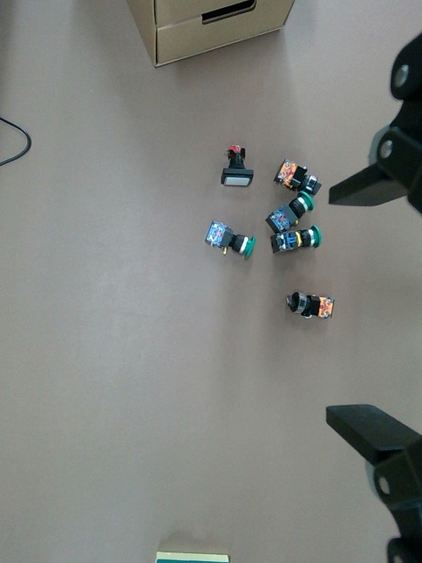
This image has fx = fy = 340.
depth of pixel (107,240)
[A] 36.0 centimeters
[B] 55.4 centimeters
[B] 55.4 centimeters
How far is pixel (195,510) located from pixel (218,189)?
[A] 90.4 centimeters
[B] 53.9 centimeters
[B] 53.9 centimeters
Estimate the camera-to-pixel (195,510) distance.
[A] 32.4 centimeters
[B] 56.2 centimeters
[B] 56.2 centimeters
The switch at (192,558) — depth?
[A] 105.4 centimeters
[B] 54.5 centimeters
[B] 54.5 centimeters
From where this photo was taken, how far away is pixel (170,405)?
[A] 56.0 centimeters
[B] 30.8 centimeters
[A] 56.0 centimeters
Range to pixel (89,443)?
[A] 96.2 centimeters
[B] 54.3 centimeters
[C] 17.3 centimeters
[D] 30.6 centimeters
[B] 54.3 centimeters
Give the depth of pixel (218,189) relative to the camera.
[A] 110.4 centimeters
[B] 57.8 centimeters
[B] 57.8 centimeters
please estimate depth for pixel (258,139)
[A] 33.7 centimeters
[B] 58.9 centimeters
[B] 58.9 centimeters
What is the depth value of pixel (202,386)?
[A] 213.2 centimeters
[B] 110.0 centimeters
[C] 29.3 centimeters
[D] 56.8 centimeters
[D] 56.8 centimeters
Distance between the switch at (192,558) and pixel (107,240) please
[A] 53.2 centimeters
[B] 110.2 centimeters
[A] 53.2 centimeters
